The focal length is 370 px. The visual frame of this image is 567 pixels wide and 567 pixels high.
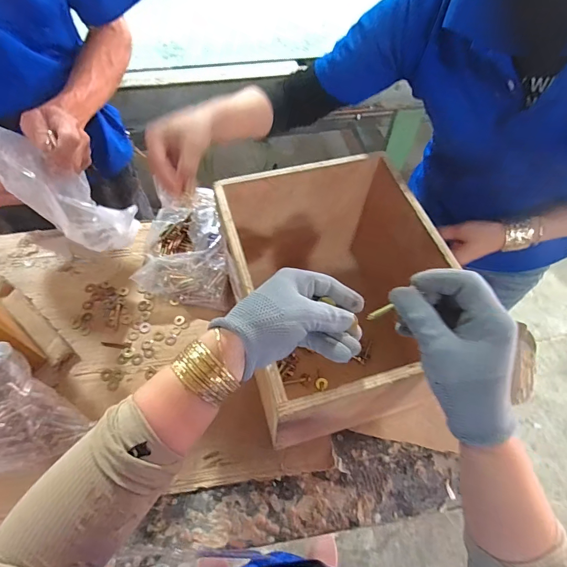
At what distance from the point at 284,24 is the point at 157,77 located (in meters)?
0.68

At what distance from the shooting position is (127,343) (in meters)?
0.63

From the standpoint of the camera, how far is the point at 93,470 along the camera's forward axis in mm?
259

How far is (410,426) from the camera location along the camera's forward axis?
0.57 m

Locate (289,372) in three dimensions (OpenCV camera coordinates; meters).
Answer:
(0.009, 0.144, 0.591)

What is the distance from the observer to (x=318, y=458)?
54.9 cm

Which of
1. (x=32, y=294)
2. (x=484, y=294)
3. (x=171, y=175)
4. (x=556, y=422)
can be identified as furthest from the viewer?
(x=556, y=422)

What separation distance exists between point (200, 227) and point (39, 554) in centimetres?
55.7

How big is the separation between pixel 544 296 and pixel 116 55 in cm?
193.0

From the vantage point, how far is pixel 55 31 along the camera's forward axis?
57.4 cm

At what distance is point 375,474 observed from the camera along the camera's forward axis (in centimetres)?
54.3

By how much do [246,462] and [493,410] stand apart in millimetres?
390

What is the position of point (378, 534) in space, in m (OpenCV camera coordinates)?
(0.309, 0.818, 1.192)

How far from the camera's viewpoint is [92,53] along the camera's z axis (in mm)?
615

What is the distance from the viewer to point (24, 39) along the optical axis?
555mm

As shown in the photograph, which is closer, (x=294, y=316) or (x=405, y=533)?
(x=294, y=316)

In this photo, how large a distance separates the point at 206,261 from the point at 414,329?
1.509ft

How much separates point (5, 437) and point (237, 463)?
1.002 feet

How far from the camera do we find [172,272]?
0.69 meters

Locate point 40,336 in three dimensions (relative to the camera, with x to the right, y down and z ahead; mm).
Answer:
(-422, 92, 634)

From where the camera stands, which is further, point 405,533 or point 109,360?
point 405,533

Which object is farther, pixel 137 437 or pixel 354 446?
pixel 354 446

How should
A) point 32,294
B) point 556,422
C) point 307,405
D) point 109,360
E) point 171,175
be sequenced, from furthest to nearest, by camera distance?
point 556,422 → point 32,294 → point 109,360 → point 171,175 → point 307,405
